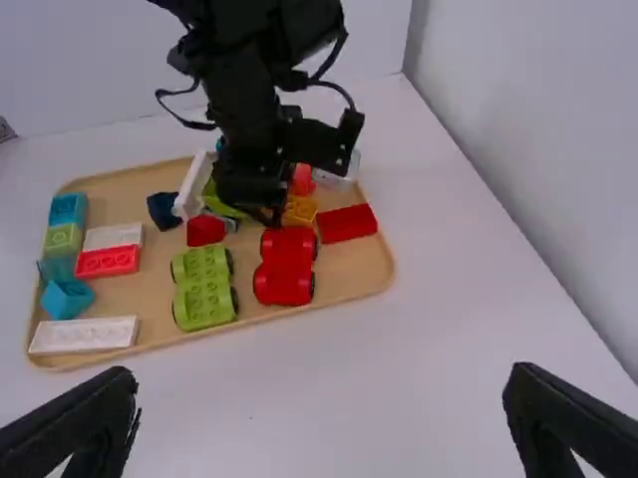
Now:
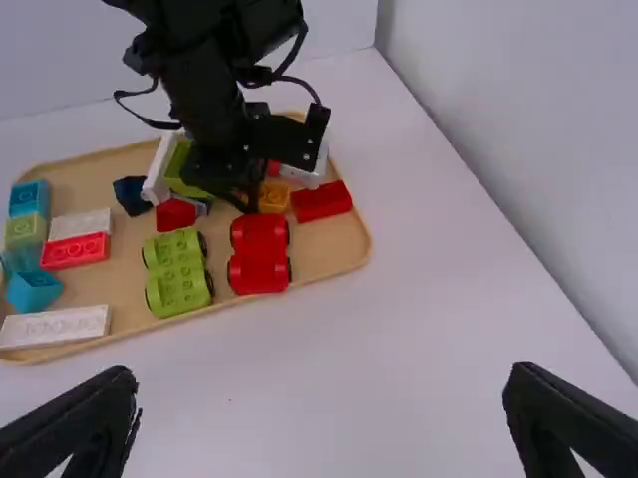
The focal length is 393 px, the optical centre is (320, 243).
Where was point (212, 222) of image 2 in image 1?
[240, 239]
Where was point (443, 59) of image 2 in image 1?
[471, 87]
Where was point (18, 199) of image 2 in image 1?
[57, 210]
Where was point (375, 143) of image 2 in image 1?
[401, 168]
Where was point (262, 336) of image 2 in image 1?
[284, 354]
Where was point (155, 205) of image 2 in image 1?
[185, 221]
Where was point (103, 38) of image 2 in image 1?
[144, 61]
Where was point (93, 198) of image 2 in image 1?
[126, 212]
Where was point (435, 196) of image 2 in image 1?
[460, 222]
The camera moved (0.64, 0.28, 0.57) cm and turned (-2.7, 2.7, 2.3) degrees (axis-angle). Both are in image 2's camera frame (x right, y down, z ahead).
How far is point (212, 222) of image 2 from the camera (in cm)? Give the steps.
Match in image 1: (240, 239)
Lens distortion: small
With the camera's turn undone = (240, 239) rotated by (2.7, -2.7, -2.3) degrees = (220, 224)
Disparity in x = 220 - 212 = 8 px, too small to triangulate
Depth ≈ 44.7 cm
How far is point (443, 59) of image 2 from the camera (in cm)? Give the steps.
Match in image 1: (471, 87)
Lens distortion: small
With the camera's turn undone = (471, 87) rotated by (2.7, -2.7, -2.3) degrees = (446, 62)
Disparity in x = 446 - 443 = 3 px, too small to triangulate
Depth ≈ 53.3 cm
